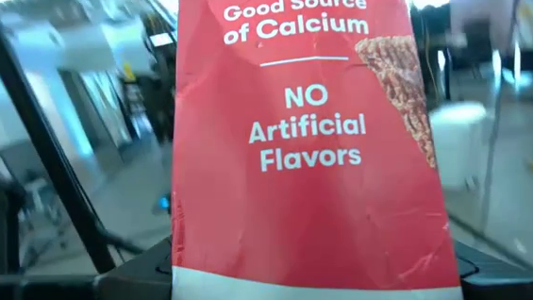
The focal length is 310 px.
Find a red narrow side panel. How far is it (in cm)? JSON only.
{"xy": [314, 176], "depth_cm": 6.0}
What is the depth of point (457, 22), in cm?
397.2
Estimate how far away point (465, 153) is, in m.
2.402
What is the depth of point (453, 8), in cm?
395.7
